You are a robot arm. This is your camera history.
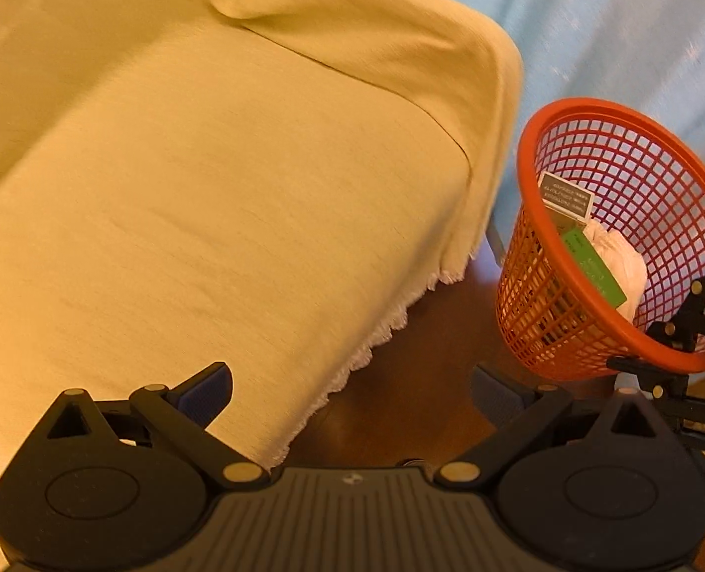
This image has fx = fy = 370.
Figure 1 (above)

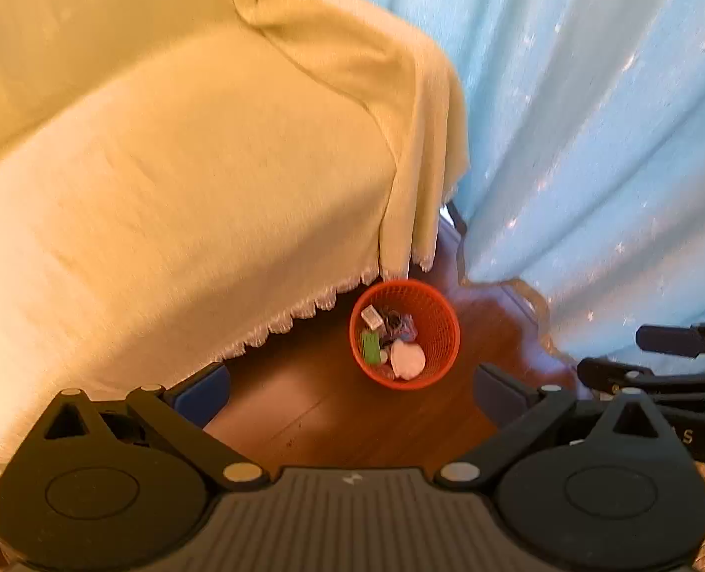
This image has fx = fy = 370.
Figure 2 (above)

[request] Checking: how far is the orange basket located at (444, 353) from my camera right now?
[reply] 27.3 inches
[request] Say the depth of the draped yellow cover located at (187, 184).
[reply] 18.9 inches
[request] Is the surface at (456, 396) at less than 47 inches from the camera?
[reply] yes
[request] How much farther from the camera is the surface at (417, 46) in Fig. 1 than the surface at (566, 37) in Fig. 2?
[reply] 4.0 inches
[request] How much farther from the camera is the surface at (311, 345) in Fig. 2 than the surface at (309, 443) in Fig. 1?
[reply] 5.6 inches
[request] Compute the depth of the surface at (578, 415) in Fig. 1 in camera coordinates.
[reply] 3.1 inches
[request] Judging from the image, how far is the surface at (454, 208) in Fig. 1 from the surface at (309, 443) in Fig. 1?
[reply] 18.8 inches
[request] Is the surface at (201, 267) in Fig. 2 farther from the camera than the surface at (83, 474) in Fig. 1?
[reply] yes
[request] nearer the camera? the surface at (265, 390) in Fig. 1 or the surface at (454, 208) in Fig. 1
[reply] the surface at (265, 390) in Fig. 1
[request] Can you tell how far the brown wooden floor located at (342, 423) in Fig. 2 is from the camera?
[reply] 28.9 inches
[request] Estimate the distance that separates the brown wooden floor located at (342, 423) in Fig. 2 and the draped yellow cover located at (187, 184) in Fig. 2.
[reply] 21.3 inches
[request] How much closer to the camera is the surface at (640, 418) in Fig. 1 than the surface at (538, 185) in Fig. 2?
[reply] 15.2 inches
